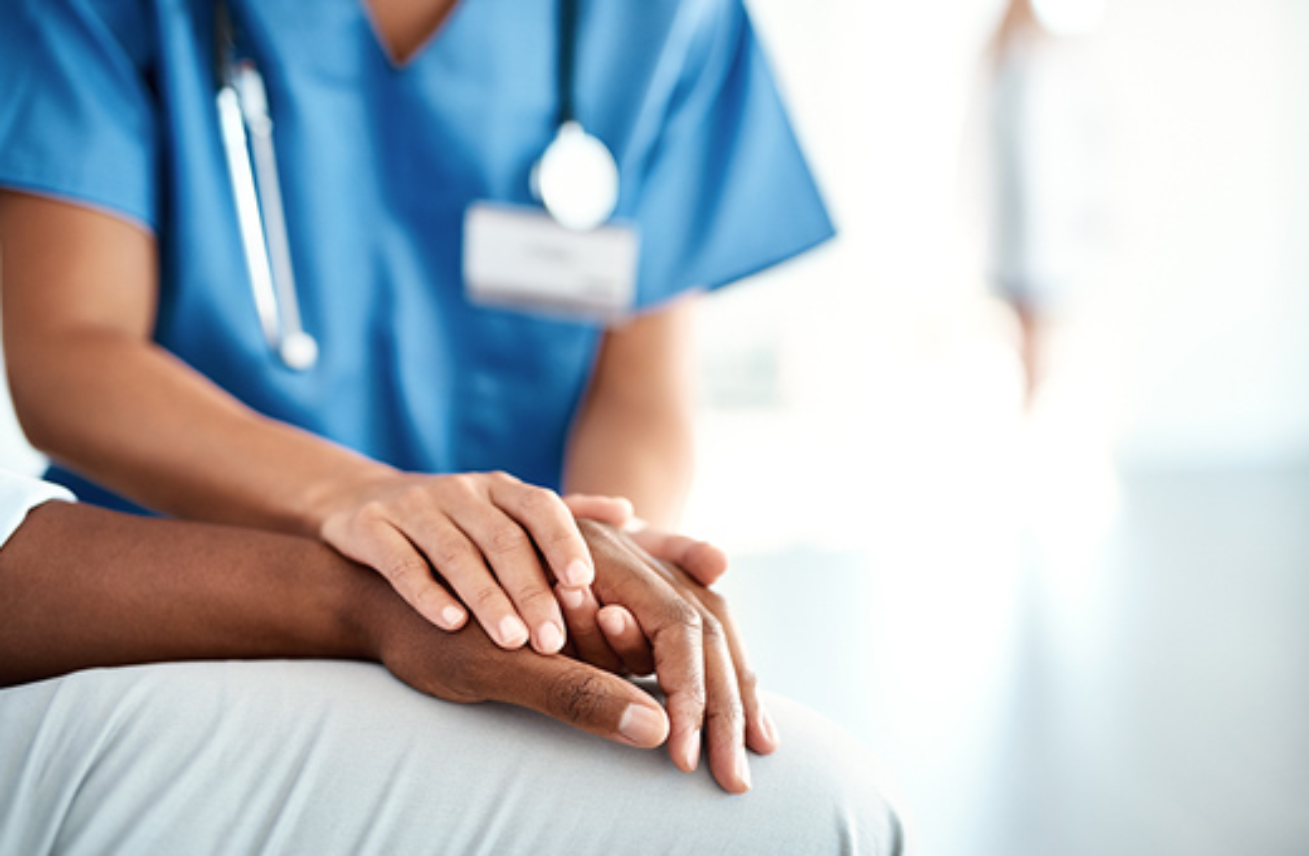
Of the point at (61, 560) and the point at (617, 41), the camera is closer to the point at (61, 560).
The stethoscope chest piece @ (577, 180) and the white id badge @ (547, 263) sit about 4.0 cm from each other.
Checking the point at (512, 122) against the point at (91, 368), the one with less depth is the point at (91, 368).
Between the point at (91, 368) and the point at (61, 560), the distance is 12.4 cm.
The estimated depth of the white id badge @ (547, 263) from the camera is 74.9 cm.
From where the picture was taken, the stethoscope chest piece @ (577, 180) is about 74.0 cm away.
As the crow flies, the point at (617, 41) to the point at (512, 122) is 6.2 cm.
